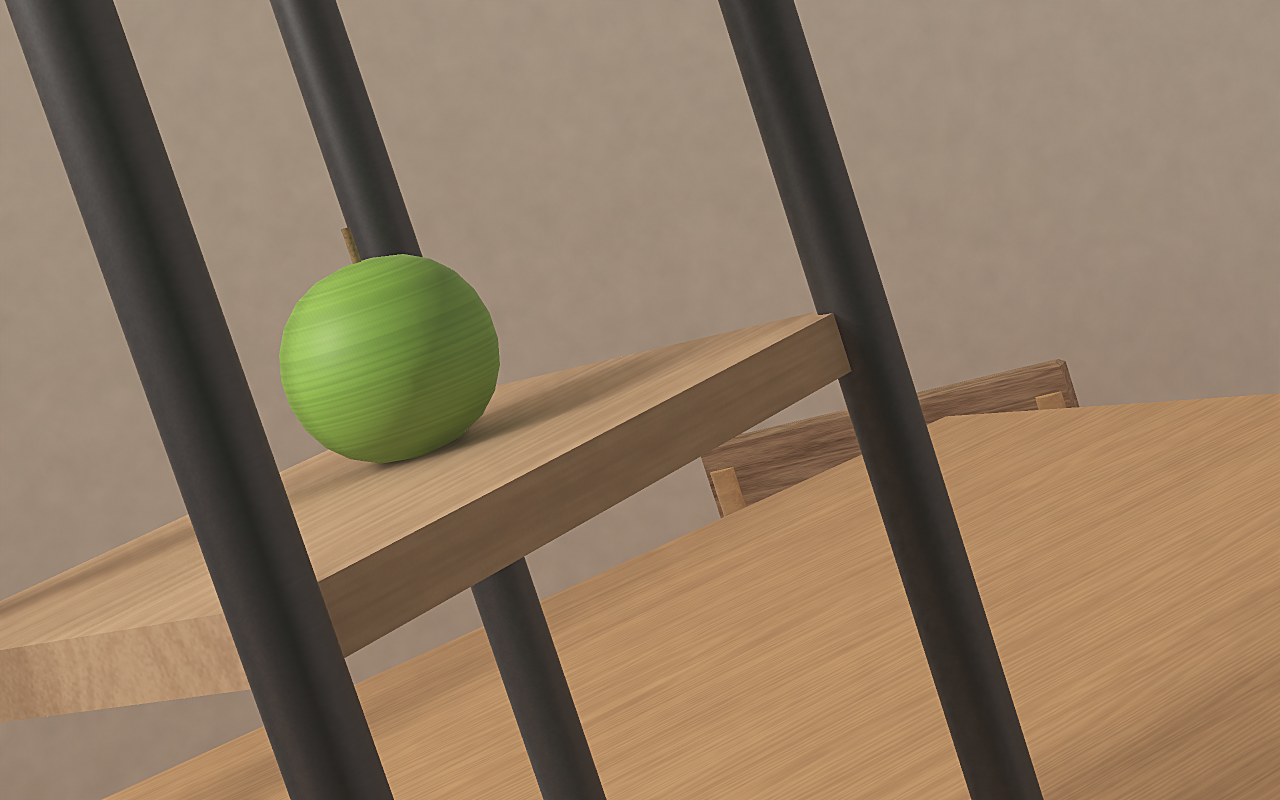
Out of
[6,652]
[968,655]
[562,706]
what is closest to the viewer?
[6,652]

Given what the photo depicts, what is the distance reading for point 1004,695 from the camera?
694mm

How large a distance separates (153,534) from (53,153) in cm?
318.2

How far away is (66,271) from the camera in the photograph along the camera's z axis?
3747mm

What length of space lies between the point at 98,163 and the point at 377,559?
10.8cm

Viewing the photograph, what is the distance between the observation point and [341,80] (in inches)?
30.22

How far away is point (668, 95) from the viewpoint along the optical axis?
159.18 inches

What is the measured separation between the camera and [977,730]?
2.271ft

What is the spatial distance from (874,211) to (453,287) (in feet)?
11.688

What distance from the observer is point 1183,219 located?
435.4 centimetres

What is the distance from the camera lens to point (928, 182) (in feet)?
13.766

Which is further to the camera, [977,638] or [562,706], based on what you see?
[562,706]

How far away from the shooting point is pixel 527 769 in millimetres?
1209

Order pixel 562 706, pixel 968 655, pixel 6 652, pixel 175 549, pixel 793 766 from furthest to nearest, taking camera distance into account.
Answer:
1. pixel 793 766
2. pixel 562 706
3. pixel 968 655
4. pixel 175 549
5. pixel 6 652

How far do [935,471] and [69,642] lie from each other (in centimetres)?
26.2

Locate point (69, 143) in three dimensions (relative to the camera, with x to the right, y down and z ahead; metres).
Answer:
(-0.115, -0.052, 0.477)

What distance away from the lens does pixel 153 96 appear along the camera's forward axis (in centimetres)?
378.0

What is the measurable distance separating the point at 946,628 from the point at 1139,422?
898 millimetres

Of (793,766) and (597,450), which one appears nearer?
(597,450)

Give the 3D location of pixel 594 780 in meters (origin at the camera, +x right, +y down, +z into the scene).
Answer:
(-0.015, 0.129, 0.804)

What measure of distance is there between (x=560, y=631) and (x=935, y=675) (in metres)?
0.816

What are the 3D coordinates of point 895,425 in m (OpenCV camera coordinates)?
(0.073, 0.007, 0.679)

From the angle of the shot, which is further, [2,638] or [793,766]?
[793,766]
